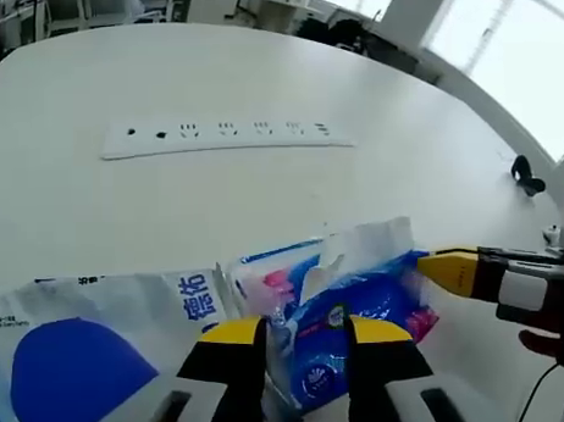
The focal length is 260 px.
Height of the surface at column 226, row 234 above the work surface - 0.0 centimeters
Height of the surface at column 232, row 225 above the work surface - 0.0 centimeters
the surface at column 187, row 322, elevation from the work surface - 1.7 centimeters
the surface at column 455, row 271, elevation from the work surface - 6.5 centimeters
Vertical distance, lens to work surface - 15.7 centimeters
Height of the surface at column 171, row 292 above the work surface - 1.7 centimeters
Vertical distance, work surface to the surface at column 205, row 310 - 2.1 centimeters
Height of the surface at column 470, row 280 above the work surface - 7.0 centimeters
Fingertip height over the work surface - 3.6 centimeters
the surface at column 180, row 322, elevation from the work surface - 1.6 centimeters
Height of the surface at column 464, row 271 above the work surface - 7.0 centimeters
